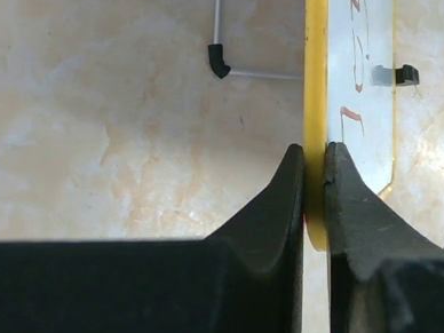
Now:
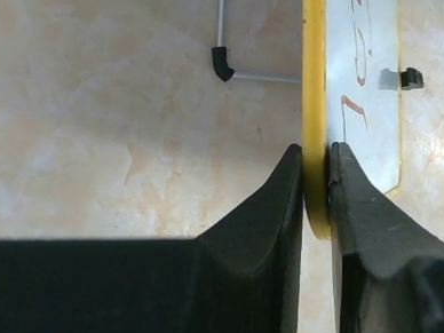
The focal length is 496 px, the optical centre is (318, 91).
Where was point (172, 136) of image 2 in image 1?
[151, 120]
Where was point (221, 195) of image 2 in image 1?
[198, 182]
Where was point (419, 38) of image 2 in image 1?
[412, 38]
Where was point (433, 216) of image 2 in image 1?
[416, 219]
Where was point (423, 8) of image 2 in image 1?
[418, 9]
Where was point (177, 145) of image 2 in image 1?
[157, 130]
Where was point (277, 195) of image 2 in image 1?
on the gripper
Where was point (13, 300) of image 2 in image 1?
on the gripper
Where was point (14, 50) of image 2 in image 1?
out of view
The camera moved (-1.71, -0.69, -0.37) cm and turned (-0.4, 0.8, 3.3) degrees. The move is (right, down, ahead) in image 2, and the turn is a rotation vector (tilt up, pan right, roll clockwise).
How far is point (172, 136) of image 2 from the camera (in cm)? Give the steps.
Match in image 1: (151, 120)
Lens distortion: small
With the camera's turn undone = (151, 120) rotated by (0.4, -0.8, -3.3) degrees = (145, 126)
Parallax in x = 145 - 172 = -27 px
Pixels from centre = 145 - 318 = -173 px
Depth = (focal length * move right - pixels from centre * move ahead) / parallax = (496 * (-1.71) - (-173) * (-0.37)) / (-27) = (-848.16 - 64.01) / (-27) = -912.17 / (-27) = 33.8 cm
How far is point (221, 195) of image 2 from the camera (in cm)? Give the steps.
Match in image 1: (198, 182)
Lens distortion: small
With the camera's turn undone = (198, 182) rotated by (0.4, -0.8, -3.3) degrees = (196, 186)
Parallax in x = 196 - 221 = -25 px
Pixels from centre = 196 - 318 = -122 px
Depth = (focal length * move right - pixels from centre * move ahead) / parallax = (496 * (-1.71) - (-122) * (-0.37)) / (-25) = (-848.16 - 45.14) / (-25) = -893.3 / (-25) = 35.7 cm
